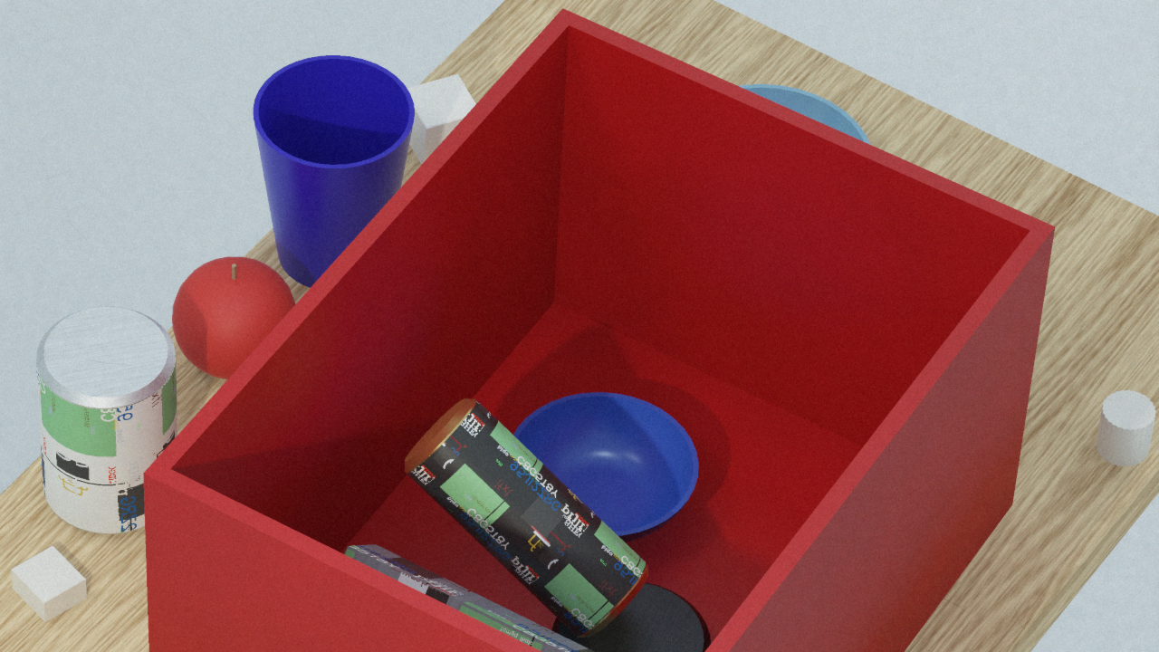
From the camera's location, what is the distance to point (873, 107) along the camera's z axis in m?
3.063

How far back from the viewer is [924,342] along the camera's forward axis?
2.790 m

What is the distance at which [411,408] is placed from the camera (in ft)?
9.219

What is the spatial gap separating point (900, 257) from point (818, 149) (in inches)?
2.94

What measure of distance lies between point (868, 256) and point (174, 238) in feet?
4.912

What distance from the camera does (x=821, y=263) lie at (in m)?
2.794

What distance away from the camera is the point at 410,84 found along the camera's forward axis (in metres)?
4.320

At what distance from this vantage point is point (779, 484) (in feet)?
9.355

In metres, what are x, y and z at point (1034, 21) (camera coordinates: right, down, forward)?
(0.388, -0.260, 4.403)

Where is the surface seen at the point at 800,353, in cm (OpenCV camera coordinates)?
(12.2, 1.5, 285.1)

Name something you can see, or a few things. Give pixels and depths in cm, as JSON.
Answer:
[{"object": "block", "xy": [49, 583], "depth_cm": 276.4}, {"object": "bowl", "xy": [616, 458], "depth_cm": 285.3}]

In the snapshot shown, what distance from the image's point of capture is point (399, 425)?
280.4 centimetres

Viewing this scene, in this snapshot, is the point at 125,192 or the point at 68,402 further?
the point at 125,192

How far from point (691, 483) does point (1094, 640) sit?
46.67 inches

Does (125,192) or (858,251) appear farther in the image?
(125,192)

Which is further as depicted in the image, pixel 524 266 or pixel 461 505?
pixel 524 266

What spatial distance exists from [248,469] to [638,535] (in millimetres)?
251

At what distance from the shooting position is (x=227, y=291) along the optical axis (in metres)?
2.852
